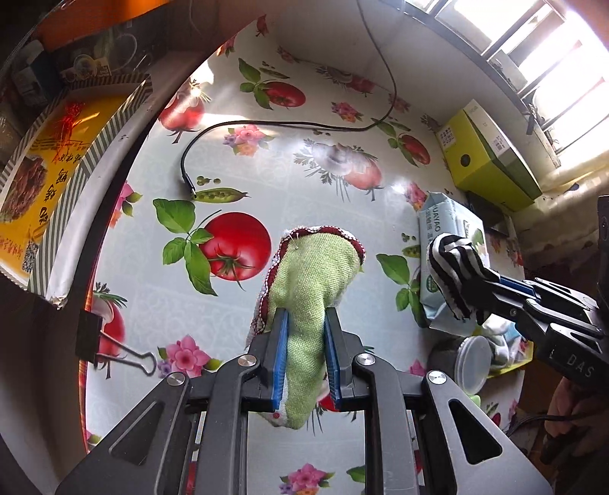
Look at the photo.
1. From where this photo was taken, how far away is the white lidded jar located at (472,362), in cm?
Around 19.1 centimeters
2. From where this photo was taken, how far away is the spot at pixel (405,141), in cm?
Around 35.2 centimeters
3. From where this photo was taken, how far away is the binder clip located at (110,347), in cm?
Around 14.9 centimeters
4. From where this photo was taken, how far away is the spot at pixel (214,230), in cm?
Around 21.1 centimeters
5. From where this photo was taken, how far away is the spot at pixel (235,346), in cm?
Around 18.8 centimeters
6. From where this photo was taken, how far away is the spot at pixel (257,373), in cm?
Around 7.7 centimeters
